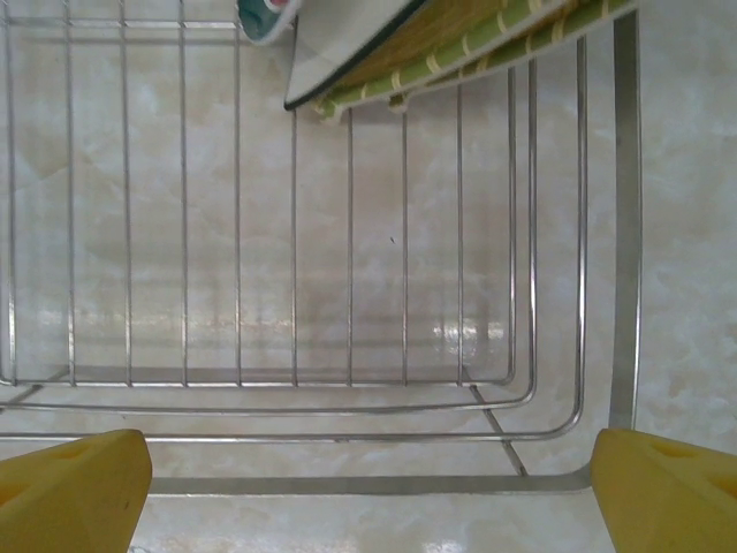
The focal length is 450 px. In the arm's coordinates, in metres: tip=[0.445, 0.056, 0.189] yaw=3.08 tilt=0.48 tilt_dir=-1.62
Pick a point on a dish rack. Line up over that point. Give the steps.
Dish rack: pixel (346, 380)
Spot straight below the gripper: (371, 349)
Offset right in the image ≈ -0.015 m
Offset up in the image ≈ -0.018 m
Image right, in the arm's axes = (cos(yaw), sin(yaw)) = (cos(3.08), sin(3.08)) = (-0.998, 0.062)
Image up, in the arm's axes = (-sin(yaw), cos(yaw)) = (-0.062, -0.998)
Move = offset right · image right + offset up · image up = -0.015 · (-0.998, 0.062) + (-0.018) · (-0.062, -0.998) = (0.016, 0.017) m
New position = tip + move = (0.445, 0.056) + (0.016, 0.017) = (0.461, 0.073) m
Length of the move = √(0.016² + 0.017²) = 0.023 m
Lined up before the move (within 0.02 m)? 0.023 ≥ 0.02, so no
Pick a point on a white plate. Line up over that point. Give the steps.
White plate: pixel (340, 46)
Spot straight below the gripper: (371, 349)
Offset right in the image ≈ -0.011 m
Offset up in the image ≈ 0.137 m
Image right, in the arm's axes = (cos(yaw), sin(yaw)) = (cos(3.08), sin(3.08)) = (-0.998, 0.062)
Image up, in the arm's axes = (-sin(yaw), cos(yaw)) = (-0.062, -0.998)
Move = offset right · image right + offset up · image up = -0.011 · (-0.998, 0.062) + 0.137 · (-0.062, -0.998) = (0.002, -0.137) m
New position = tip + move = (0.445, 0.056) + (0.002, -0.137) = (0.447, -0.081) m
Length of the move = √(0.002² + (-0.137)²) = 0.137 m
Lined up before the move (within 0.02 m)? 0.137 ≥ 0.02, so no
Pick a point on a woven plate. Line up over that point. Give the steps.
Woven plate: pixel (484, 29)
Spot straight below the gripper: (371, 349)
Offset right in the image ≈ 0.040 m
Offset up in the image ≈ 0.123 m
Image right, in the arm's axes = (cos(yaw), sin(yaw)) = (cos(3.08), sin(3.08)) = (-0.998, 0.062)
Image up, in the arm's axes = (-sin(yaw), cos(yaw)) = (-0.062, -0.998)
Move = offset right · image right + offset up · image up = 0.040 · (-0.998, 0.062) + 0.123 · (-0.062, -0.998) = (-0.048, -0.120) m
New position = tip + move = (0.445, 0.056) + (-0.048, -0.120) = (0.397, -0.064) m
Length of the move = √((-0.048)² + (-0.120)²) = 0.129 m
Lined up before the move (within 0.02 m)? 0.129 ≥ 0.02, so no
